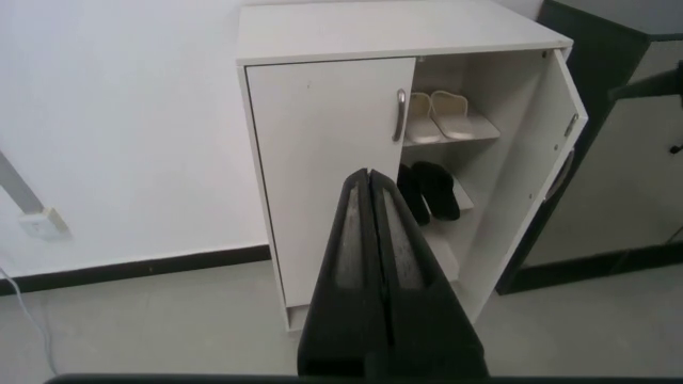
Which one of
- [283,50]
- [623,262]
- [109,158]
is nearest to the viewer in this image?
[283,50]

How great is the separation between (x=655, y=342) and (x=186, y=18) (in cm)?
164.6

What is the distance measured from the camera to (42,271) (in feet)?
3.313

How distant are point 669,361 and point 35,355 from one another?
6.205 feet

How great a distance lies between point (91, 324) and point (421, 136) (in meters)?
1.052

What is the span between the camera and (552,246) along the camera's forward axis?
108.6 cm

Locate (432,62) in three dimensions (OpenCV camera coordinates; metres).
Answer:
(0.217, -0.316, 0.808)

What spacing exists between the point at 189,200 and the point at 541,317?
1182 mm

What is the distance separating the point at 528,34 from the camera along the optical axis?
595 millimetres

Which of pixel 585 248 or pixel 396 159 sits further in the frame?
pixel 585 248

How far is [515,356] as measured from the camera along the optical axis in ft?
3.478

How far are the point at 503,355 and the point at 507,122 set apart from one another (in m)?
0.745

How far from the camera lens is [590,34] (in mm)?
704

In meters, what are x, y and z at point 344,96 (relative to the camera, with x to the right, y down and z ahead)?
(0.006, -0.160, 0.550)

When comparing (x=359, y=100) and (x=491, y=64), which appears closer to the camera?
(x=359, y=100)

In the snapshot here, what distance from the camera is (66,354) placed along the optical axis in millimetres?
935

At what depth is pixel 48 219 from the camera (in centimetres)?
87.0

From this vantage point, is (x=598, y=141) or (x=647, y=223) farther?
(x=647, y=223)

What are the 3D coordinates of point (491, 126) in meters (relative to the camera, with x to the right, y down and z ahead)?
(0.340, -0.159, 0.774)

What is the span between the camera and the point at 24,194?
82.7 cm

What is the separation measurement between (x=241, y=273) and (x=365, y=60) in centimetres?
83.1

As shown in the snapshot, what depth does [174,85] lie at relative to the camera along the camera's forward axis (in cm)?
73.9

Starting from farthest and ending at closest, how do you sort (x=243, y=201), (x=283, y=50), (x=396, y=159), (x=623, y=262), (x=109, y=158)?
(x=623, y=262), (x=243, y=201), (x=109, y=158), (x=396, y=159), (x=283, y=50)
